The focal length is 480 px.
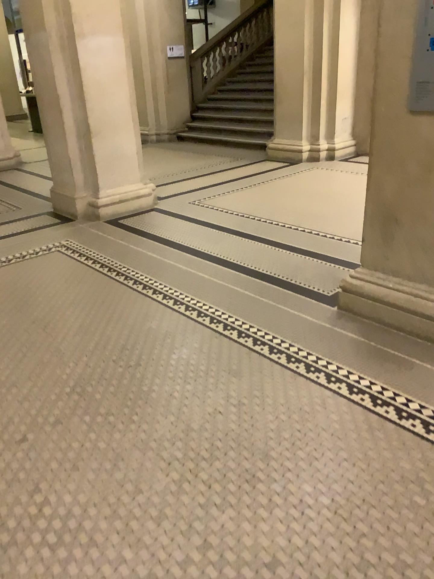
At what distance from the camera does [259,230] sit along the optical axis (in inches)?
177

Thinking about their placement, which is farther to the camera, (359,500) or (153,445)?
(153,445)

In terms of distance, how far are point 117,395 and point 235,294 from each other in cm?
123

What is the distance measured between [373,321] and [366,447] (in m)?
1.08

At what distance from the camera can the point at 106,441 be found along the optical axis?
2.07 meters

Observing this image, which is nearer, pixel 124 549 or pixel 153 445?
pixel 124 549

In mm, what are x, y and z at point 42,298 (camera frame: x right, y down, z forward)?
(-1231, 109, 3424)

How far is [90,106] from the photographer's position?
16.1ft

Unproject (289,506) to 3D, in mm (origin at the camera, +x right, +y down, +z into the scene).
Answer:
(261, 794, 1712)

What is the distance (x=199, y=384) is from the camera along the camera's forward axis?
241 centimetres

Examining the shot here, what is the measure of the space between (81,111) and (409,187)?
11.5 feet

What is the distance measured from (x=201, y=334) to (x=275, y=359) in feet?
1.64

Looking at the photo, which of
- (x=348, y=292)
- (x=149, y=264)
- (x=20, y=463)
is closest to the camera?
(x=20, y=463)

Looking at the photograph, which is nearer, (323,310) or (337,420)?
(337,420)

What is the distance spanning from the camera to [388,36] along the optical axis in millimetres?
2332

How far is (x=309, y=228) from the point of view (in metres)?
4.45

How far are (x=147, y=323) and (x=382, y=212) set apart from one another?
154 centimetres

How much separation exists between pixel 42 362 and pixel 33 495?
3.19 feet

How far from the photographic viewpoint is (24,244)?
14.9ft

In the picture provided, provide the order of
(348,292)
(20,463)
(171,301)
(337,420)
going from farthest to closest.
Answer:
1. (171,301)
2. (348,292)
3. (337,420)
4. (20,463)

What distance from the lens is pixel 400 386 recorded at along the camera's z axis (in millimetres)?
2295

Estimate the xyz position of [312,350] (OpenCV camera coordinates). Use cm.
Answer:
(52, 37, 262)

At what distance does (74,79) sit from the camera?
15.4ft
